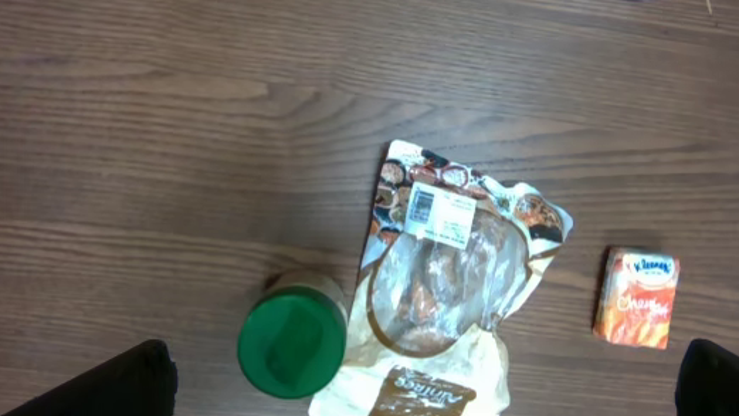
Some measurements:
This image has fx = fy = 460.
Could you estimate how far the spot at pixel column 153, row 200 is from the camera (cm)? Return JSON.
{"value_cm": 36.2}
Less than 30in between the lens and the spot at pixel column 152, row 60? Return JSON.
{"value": true}
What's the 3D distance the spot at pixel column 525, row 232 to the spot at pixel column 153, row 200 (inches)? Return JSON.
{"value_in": 11.2}
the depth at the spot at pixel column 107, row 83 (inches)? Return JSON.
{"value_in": 14.1}
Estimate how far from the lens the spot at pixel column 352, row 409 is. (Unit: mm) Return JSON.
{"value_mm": 350}
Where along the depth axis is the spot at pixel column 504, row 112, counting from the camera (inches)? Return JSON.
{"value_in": 14.4}
